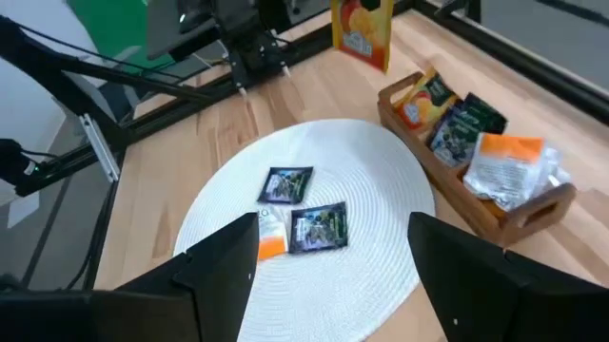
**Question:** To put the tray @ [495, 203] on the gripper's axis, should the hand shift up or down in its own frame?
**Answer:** Shift down.

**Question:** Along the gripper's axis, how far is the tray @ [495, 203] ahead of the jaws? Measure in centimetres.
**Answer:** That'd be 17.1 centimetres.

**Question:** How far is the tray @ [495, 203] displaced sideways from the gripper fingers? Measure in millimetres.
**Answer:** Should be 170 millimetres to the right.

